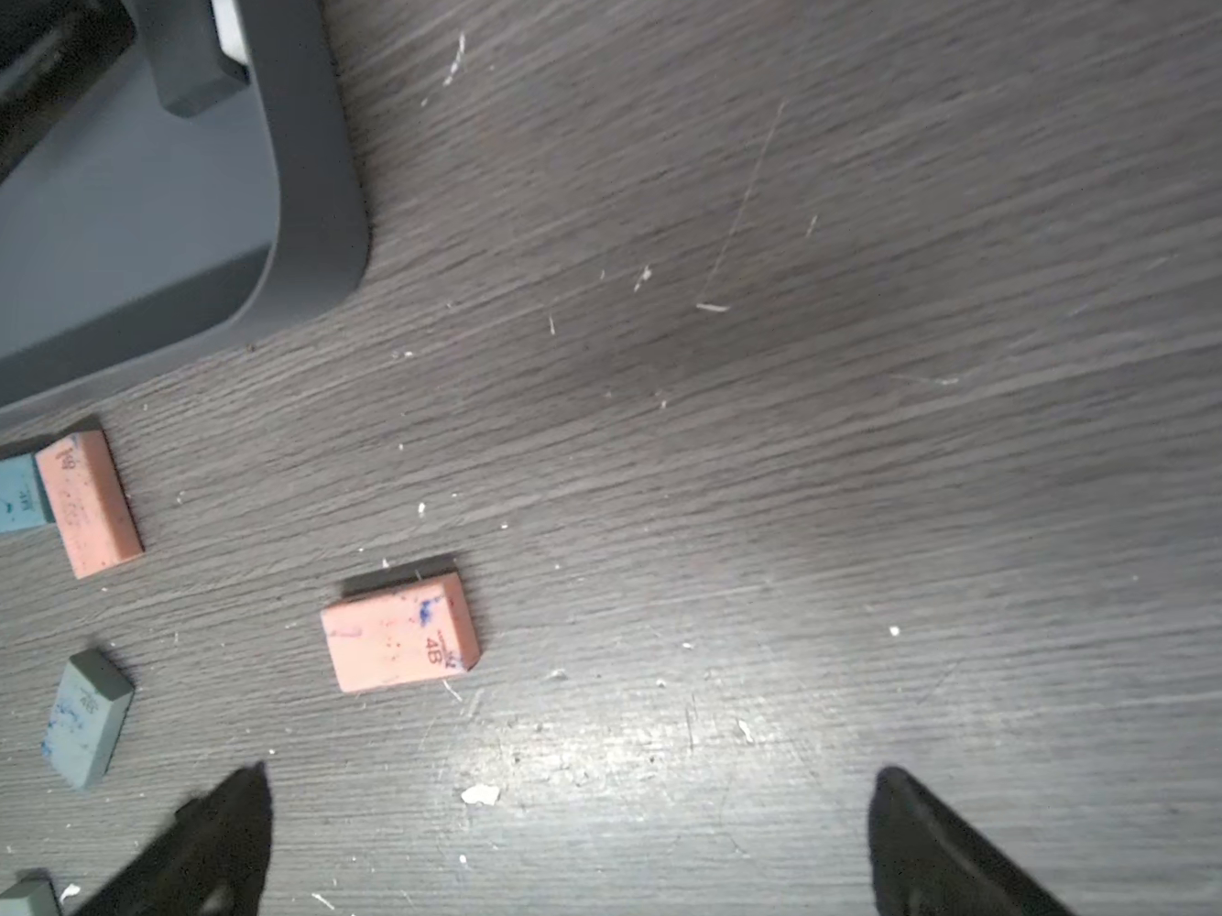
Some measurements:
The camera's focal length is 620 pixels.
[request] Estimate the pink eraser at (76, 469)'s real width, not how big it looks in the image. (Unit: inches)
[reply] Approximately 1.0 in.
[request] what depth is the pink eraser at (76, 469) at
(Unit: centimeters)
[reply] Approximately 21.7 cm.
